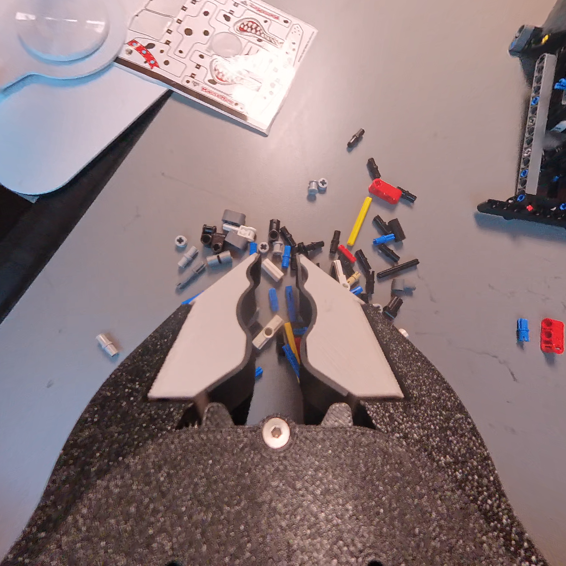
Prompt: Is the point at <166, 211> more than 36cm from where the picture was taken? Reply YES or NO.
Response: NO

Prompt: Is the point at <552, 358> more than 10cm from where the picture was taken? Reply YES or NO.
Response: YES

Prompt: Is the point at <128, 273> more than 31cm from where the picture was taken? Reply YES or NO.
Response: NO

